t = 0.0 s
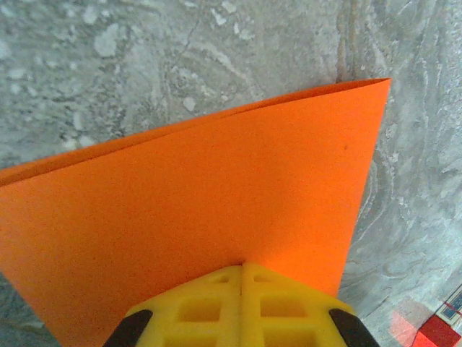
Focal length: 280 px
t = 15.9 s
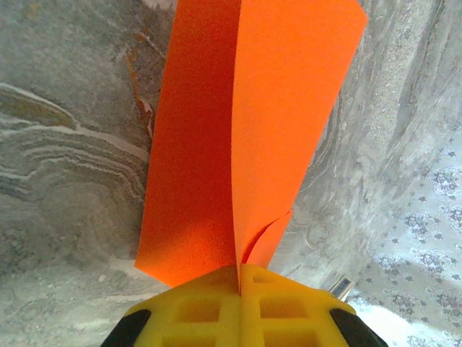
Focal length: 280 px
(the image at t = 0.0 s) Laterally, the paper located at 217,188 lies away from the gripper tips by 0.6cm left.
